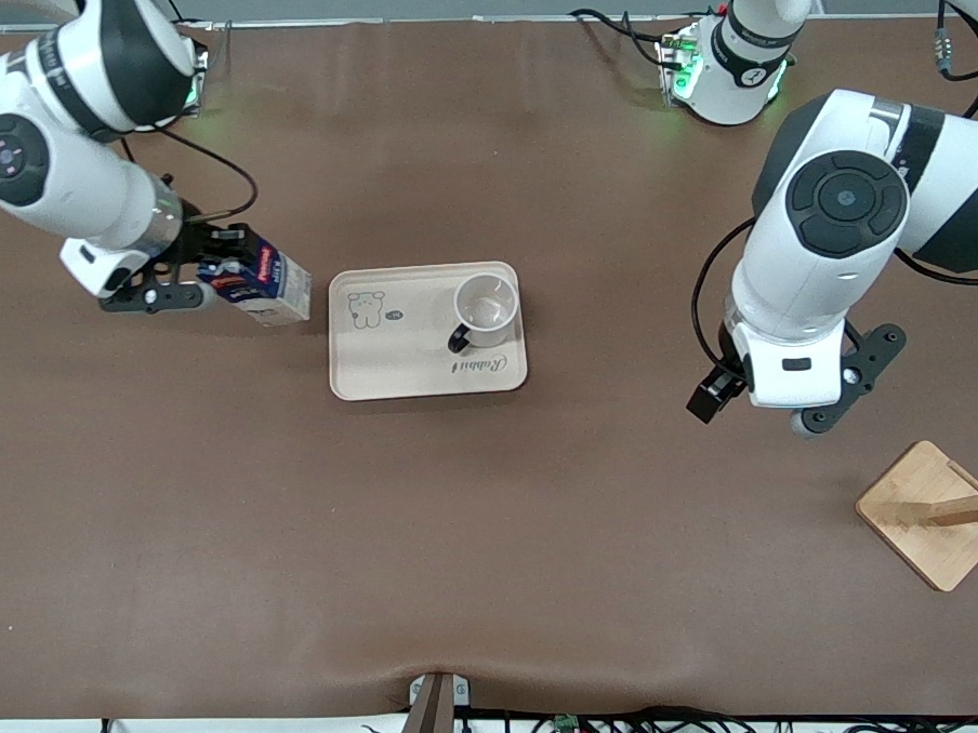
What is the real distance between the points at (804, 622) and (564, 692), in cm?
34.7
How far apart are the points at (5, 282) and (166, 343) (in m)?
0.301
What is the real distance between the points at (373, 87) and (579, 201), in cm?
42.8
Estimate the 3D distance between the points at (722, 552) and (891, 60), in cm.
97.7
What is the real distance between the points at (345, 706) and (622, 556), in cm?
42.8
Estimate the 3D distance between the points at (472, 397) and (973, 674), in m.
0.764
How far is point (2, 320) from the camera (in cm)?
115.9
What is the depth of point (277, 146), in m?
1.271
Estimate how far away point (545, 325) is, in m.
1.138
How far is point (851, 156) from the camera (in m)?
0.444
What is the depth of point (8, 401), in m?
1.113
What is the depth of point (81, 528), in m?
1.042
